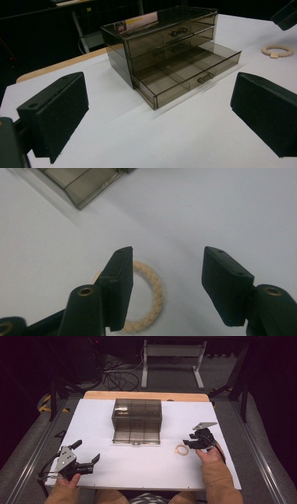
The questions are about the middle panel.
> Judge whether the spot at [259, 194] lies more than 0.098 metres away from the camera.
Yes
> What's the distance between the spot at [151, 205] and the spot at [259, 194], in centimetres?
12.0 centimetres
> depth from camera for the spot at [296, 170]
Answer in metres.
0.206 metres
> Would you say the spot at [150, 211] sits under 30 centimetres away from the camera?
Yes
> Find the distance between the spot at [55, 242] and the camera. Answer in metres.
0.171 metres
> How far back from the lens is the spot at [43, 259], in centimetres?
16.5 centimetres
